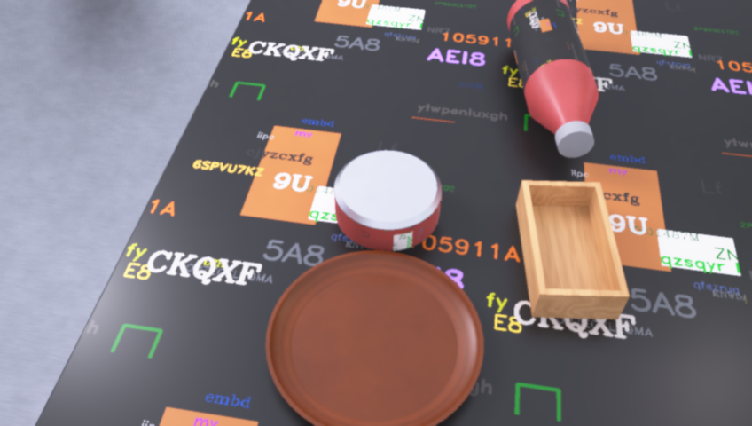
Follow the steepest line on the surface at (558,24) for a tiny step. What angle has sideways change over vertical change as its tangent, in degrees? 84
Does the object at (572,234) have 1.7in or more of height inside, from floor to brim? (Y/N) N
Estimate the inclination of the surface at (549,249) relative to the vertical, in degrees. 90
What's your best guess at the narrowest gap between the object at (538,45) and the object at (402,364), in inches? 6.2
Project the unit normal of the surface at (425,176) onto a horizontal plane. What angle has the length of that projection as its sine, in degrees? 0
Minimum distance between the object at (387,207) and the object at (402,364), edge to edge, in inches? 0.2
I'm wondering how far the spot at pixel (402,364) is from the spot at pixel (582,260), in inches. 6.6
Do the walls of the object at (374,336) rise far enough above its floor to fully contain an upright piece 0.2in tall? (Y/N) Y
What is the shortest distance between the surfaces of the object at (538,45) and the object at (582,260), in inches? 1.6
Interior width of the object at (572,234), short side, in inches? 2.1
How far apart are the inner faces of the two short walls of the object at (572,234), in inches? 4.0
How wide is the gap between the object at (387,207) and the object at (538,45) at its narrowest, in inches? 4.3
